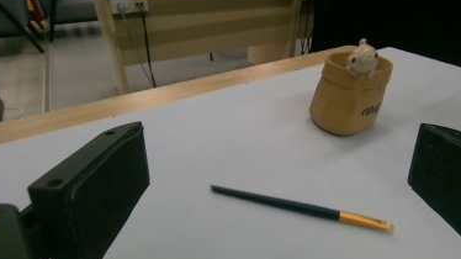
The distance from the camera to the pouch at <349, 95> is 28.3 centimeters.
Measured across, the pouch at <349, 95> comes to 7.2 centimeters.
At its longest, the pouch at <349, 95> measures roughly 10.3 centimeters.
